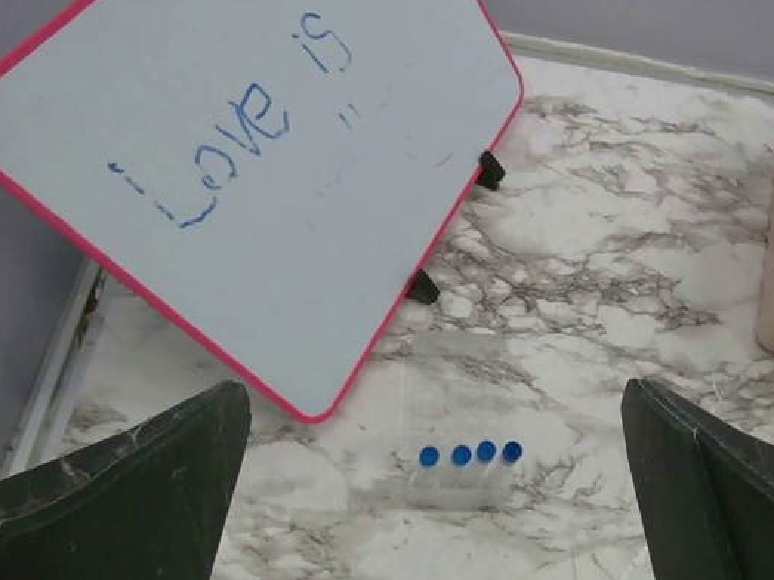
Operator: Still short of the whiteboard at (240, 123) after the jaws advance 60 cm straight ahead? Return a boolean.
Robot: false
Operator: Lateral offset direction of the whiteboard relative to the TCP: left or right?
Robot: left
